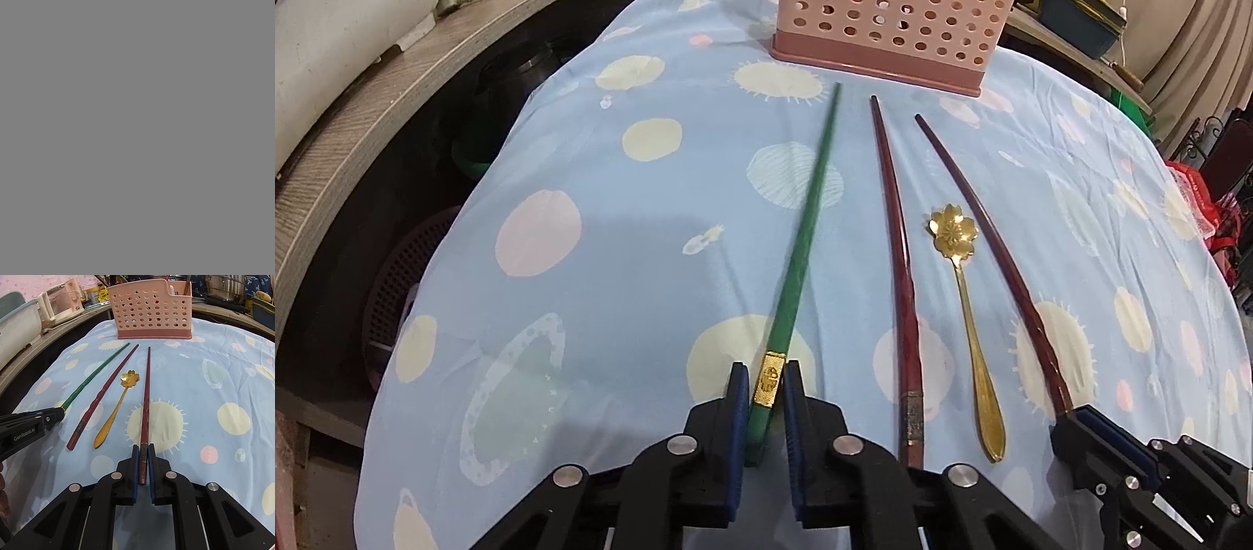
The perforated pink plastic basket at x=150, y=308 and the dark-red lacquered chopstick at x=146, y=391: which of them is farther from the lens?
perforated pink plastic basket
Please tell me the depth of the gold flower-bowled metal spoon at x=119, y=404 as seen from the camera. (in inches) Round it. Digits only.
7
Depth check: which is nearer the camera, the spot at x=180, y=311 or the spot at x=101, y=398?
spot at x=101, y=398
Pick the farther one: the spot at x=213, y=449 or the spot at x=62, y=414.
spot at x=62, y=414
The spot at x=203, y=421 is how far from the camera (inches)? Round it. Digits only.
5
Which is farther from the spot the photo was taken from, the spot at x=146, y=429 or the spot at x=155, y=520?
spot at x=146, y=429
